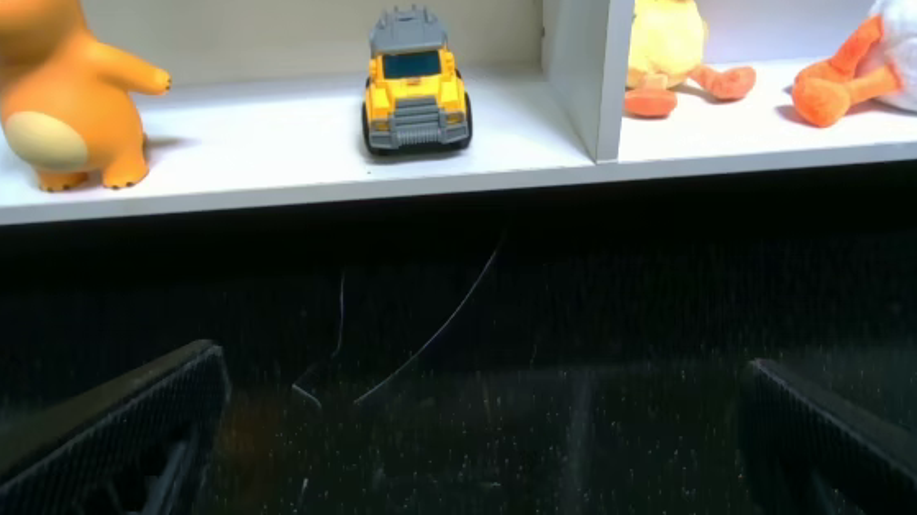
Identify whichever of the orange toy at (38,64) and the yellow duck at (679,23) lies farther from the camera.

The yellow duck.

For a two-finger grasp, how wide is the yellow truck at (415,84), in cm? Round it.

6 cm.

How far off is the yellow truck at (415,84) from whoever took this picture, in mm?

306 mm.

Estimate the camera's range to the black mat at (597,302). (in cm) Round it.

34 cm.

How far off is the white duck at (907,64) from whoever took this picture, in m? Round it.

0.30 m.

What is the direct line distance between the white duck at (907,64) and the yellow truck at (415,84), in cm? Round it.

28 cm.

